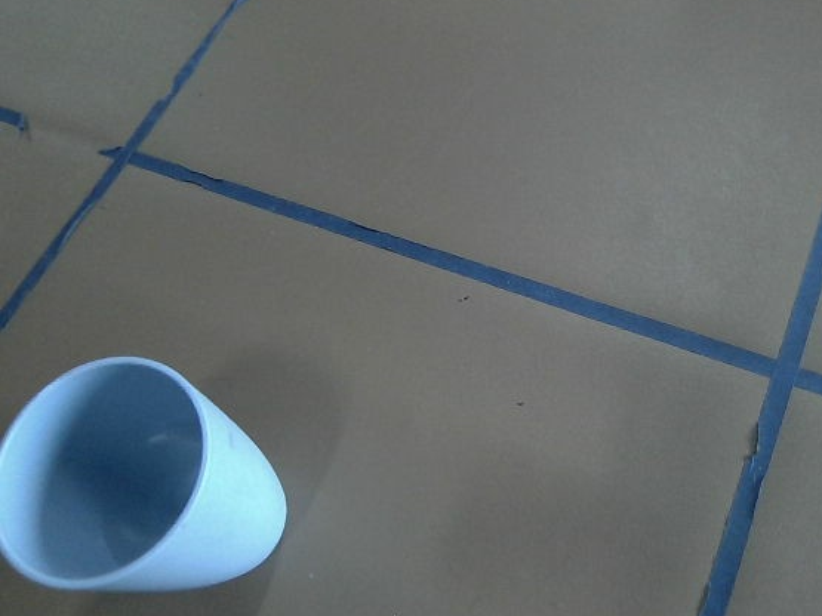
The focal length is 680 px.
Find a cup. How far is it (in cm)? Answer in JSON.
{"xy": [137, 489], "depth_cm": 30.1}
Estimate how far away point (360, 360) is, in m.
0.348
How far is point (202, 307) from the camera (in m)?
0.372
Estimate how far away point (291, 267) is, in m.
0.376
